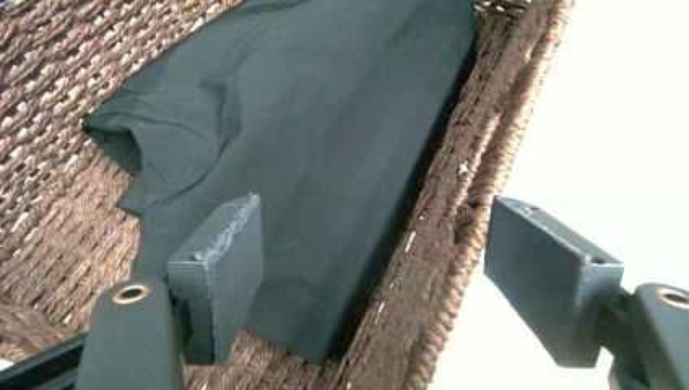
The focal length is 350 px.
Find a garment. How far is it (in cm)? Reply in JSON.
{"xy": [283, 109], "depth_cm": 22.5}
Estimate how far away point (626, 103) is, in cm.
29.7
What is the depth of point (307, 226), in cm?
21.6
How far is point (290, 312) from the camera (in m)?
0.21
